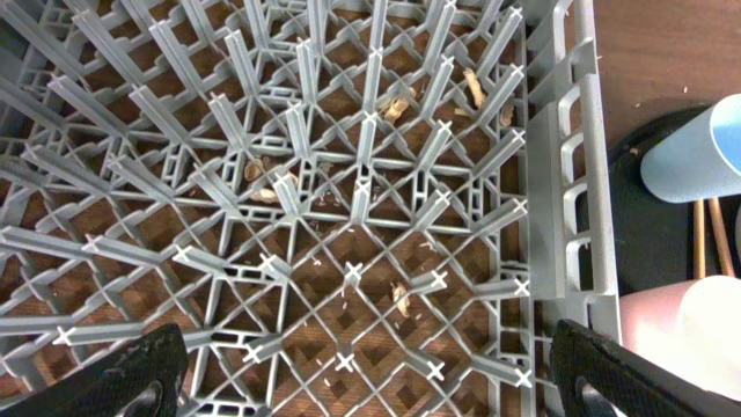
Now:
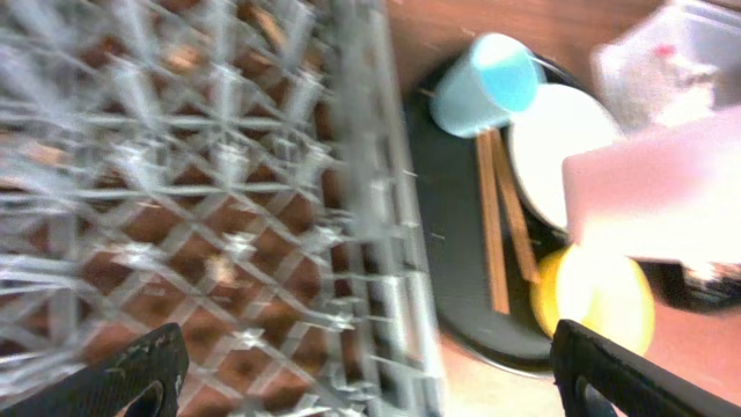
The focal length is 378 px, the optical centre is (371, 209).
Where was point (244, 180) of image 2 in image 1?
[432, 219]
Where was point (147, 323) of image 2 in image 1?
[333, 329]
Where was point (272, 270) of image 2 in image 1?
[442, 307]
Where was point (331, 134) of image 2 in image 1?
[518, 186]
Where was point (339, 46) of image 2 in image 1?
[533, 102]
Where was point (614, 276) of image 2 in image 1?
out of view
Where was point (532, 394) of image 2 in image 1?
out of view
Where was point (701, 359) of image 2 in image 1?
out of view
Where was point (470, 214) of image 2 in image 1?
hidden
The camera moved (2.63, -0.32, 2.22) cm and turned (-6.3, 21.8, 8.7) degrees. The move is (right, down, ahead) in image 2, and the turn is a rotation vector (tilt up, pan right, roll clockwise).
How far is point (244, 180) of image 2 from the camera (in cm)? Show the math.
Match in image 1: (432, 219)
Lens distortion: small
Corrected for the turn = (432, 219) rotated by (6.3, -21.8, -8.7) degrees = (284, 179)
Disparity in x = 284 - 244 = 40 px
Pixels from centre = 284 - 371 = -87 px
Depth = (focal length * move right - pixels from centre * move ahead) / disparity = (378 * 2.63 - (-87) * 2.22) / 40 = (994.14 - (-193.14)) / 40 = 1187.28 / 40 = 29.7 cm
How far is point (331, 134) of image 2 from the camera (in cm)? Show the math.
Match in image 1: (518, 186)
Lens distortion: small
Corrected for the turn = (518, 186) rotated by (6.3, -21.8, -8.7) degrees = (361, 136)
Disparity in x = 361 - 331 = 30 px
Pixels from centre = 361 - 371 = -10 px
Depth = (focal length * move right - pixels from centre * move ahead) / disparity = (378 * 2.63 - (-10) * 2.22) / 30 = (994.14 - (-22.2)) / 30 = 1016.34 / 30 = 33.9 cm
